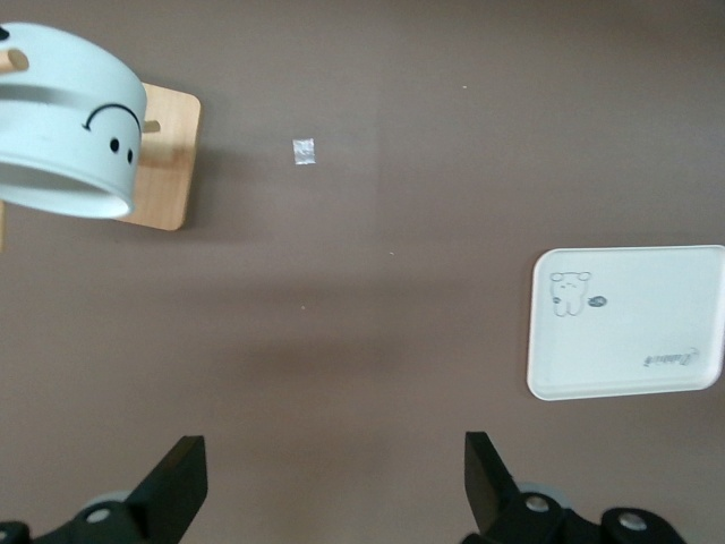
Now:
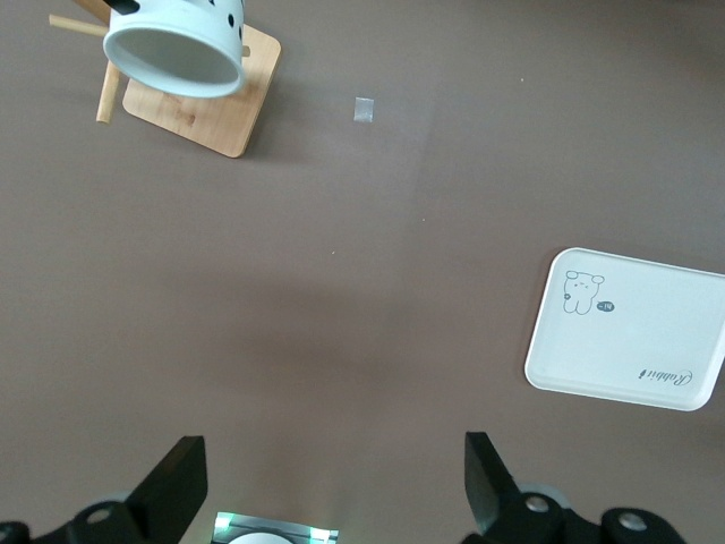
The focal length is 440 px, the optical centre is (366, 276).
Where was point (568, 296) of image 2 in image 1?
[557, 299]
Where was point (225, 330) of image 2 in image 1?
[205, 411]
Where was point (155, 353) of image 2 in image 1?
[134, 451]
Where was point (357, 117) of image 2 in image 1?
[298, 160]
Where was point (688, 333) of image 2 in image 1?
[685, 311]
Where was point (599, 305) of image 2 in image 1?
[591, 302]
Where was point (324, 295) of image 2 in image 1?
[303, 353]
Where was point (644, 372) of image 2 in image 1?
[648, 359]
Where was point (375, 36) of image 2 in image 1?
[300, 71]
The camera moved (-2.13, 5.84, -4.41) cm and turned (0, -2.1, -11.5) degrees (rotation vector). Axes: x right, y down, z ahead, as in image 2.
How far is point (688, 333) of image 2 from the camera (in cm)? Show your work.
Match in image 1: (685, 311)
Lens distortion: small
With the camera's turn undone = (685, 311) rotated by (0, 2.1, 11.5) degrees = (696, 378)
Disparity in y = 378 - 333 = 45 px
Pixels from centre = 378 - 276 = 102 px
Depth = (focal length * move down - pixels from centre * move ahead) / disparity = (440 * 5.84 - 102 * (-4.41)) / 45 = (2569.6 - (-449.82)) / 45 = 3019.42 / 45 = 67.1 cm
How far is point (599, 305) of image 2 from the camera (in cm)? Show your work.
Match in image 1: (591, 302)
Lens distortion: small
With the camera's turn undone = (591, 302) rotated by (0, 2.1, 11.5) degrees = (602, 349)
Disparity in y = 349 - 305 = 44 px
Pixels from centre = 349 - 276 = 73 px
Depth = (focal length * move down - pixels from centre * move ahead) / disparity = (440 * 5.84 - 73 * (-4.41)) / 44 = (2569.6 - (-321.93)) / 44 = 2891.53 / 44 = 65.7 cm
